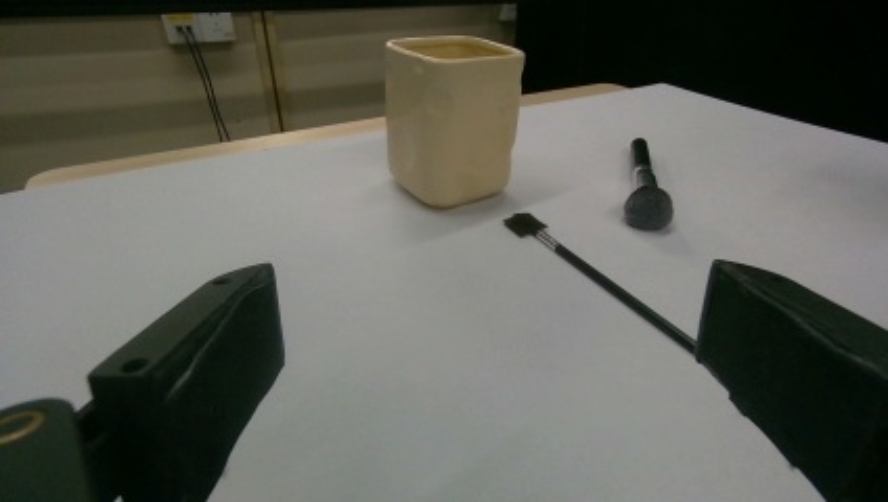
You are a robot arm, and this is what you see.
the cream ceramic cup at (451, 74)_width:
9.5 cm
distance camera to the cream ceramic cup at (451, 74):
28.5 cm
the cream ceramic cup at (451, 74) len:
13.6 cm
